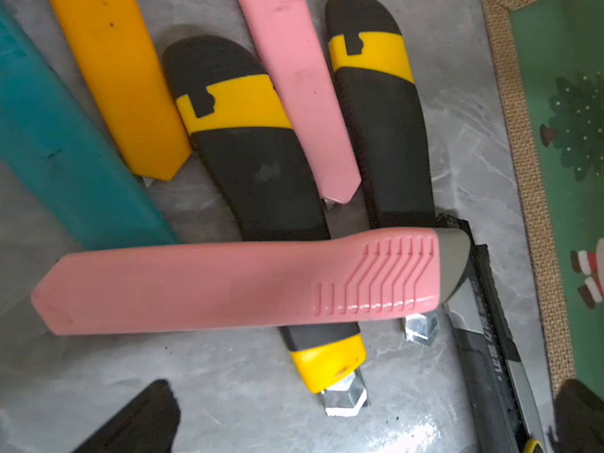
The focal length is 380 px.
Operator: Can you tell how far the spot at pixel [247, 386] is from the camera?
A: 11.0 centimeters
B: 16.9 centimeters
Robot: B
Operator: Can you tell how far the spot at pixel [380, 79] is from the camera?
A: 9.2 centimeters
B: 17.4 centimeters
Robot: B
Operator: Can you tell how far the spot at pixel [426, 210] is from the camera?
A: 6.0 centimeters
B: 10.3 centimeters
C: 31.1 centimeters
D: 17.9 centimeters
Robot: D
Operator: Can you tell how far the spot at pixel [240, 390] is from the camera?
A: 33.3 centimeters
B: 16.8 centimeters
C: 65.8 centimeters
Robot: B
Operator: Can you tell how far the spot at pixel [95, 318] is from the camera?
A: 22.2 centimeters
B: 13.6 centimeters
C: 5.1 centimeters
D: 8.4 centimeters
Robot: B
